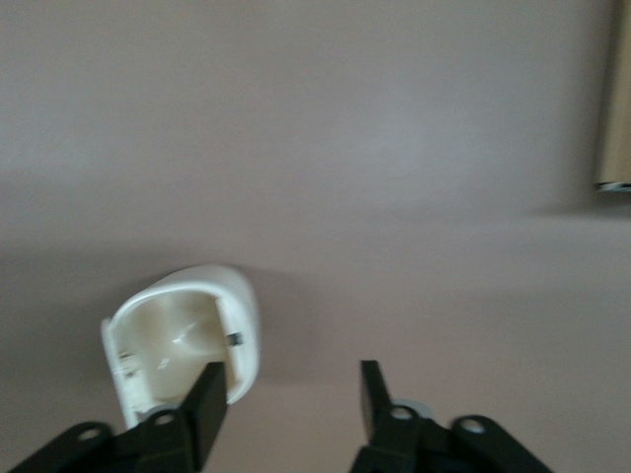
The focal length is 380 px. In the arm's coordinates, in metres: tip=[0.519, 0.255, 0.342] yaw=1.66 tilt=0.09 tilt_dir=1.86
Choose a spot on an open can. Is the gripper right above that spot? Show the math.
Open can: at (183, 341)
Spot straight below the gripper: (290, 251)
Error right in the picture: about -0.118 m
Error up in the picture: about -0.084 m
Picture right, in the arm's axes = (cos(yaw), sin(yaw)) = (cos(1.66), sin(1.66)) = (-0.089, 0.996)
Picture up, in the arm's axes = (-sin(yaw), cos(yaw)) = (-0.996, -0.089)
Move = error right * picture right + error up * picture up = -0.118 * (-0.089, 0.996) + (-0.084) * (-0.996, -0.089) = (0.094, -0.110) m
Goal = tip + move = (0.519, 0.255) + (0.094, -0.110) = (0.613, 0.145) m
Length of the move = sqrt(0.094^2 + (-0.110)^2) = 0.145 m
Lined up (within 0.02 m)? 0.145 >= 0.02, so no
